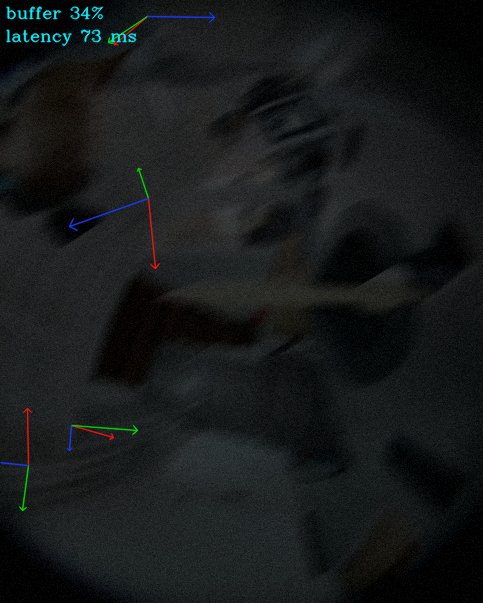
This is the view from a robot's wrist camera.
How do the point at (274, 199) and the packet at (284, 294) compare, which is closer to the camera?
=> the packet at (284, 294)
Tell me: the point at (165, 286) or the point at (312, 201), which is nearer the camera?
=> the point at (312, 201)
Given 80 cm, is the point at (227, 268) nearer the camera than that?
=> no
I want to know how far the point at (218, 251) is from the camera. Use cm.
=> 126 cm
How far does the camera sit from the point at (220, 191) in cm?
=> 146 cm
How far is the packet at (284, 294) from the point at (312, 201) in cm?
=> 11 cm
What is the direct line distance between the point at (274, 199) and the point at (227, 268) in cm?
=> 102 cm
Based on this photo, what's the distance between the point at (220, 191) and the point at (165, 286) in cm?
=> 142 cm
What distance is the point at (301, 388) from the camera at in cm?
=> 69 cm
